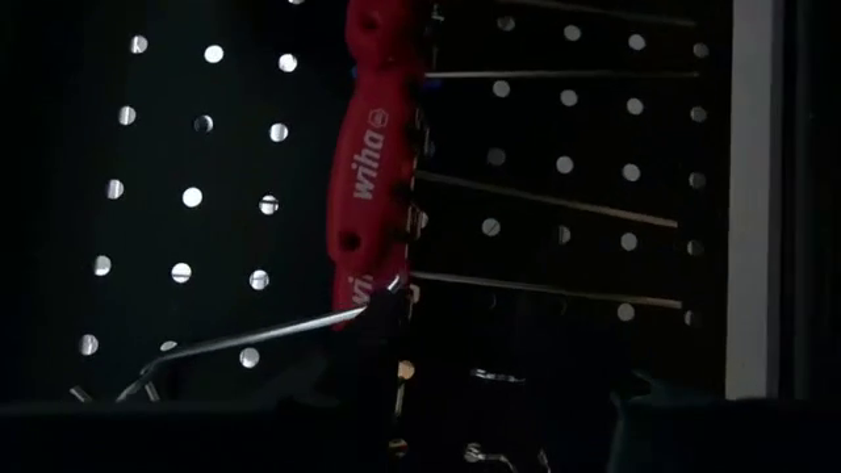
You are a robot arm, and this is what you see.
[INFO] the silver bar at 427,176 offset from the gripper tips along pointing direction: 8.8 centimetres
